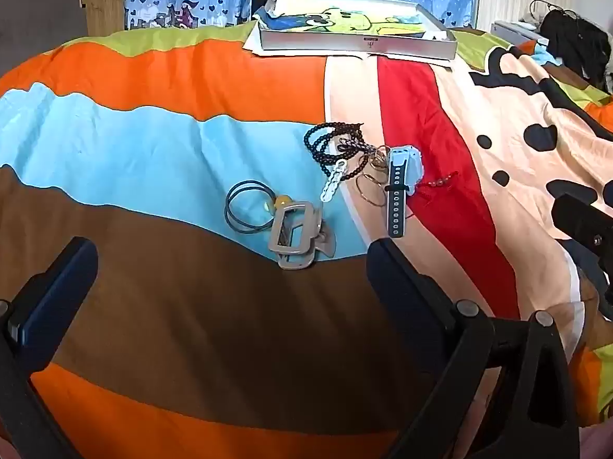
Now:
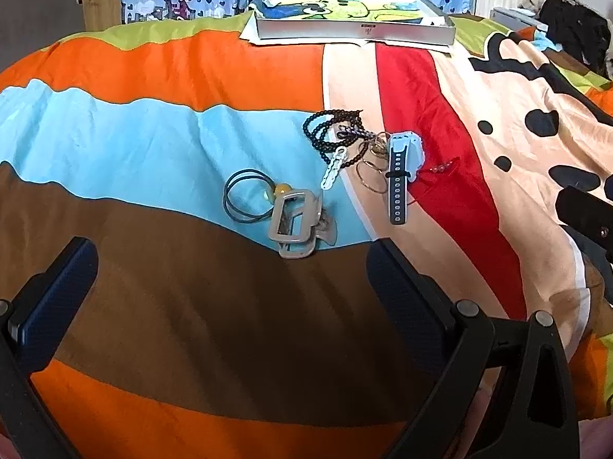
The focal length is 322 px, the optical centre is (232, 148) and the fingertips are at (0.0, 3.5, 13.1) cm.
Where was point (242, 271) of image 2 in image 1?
[242, 281]
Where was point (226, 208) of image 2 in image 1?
[227, 218]
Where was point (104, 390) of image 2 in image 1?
[105, 396]
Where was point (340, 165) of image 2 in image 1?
[340, 178]
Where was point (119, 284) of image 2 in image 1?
[121, 291]
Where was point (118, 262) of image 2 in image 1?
[121, 270]
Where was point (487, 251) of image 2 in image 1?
[484, 264]
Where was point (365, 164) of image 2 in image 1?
[365, 177]
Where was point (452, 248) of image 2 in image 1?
[449, 261]
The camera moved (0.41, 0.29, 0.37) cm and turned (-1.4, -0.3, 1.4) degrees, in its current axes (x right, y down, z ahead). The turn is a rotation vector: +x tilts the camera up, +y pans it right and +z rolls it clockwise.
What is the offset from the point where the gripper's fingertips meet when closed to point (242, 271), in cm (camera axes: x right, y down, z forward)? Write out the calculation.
Match in image 1: (242, 281)
Lens distortion: small
Corrected for the turn = (242, 281) rotated by (1.4, 0.3, -1.4) degrees = (247, 272)
Shift in x = 247 - 242 = 5 px, too small to triangulate
Estimated depth: about 23.9 cm
Right of the camera: about 0.7 cm
Down from the camera: about 9.6 cm
From the fingertips = (right, down, depth) - fingertips = (0.7, 9.6, 23.9) - (0.0, 3.5, 13.1) = (0.7, 6.1, 10.8) cm
Between the fingers? no
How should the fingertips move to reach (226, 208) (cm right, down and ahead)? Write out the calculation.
Match in image 1: (227, 218)
Lens distortion: small
Corrected for the turn = (227, 218) rotated by (1.4, 0.3, -1.4) degrees = (230, 210)
Shift in x = 230 - 226 = 4 px, too small to triangulate
Estimated depth: about 30.0 cm
Right of the camera = (x - centre x) * depth / focal length = (226 - 232) * 30.0 / 322 = -0.6 cm
Down from the camera = (y - centre y) * depth / focal length = (208 - 148) * 30.0 / 322 = 5.6 cm
From the fingertips = (right, down, depth) - fingertips = (-0.6, 5.6, 30.0) - (0.0, 3.5, 13.1) = (-0.6, 2.1, 16.9) cm
Between the fingers? no
